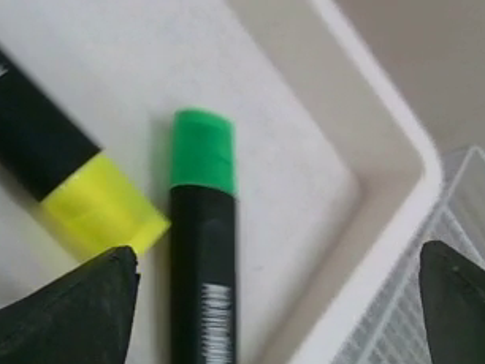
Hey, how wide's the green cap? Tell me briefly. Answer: The green cap is approximately 2.2 cm in width.
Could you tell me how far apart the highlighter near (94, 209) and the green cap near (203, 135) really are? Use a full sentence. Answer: Measured point to point, the highlighter near (94, 209) and the green cap near (203, 135) are 5.9 cm apart.
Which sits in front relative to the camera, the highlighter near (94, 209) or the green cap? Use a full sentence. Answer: Between the highlighter near (94, 209) and the green cap, the one closer to the camera is the highlighter.
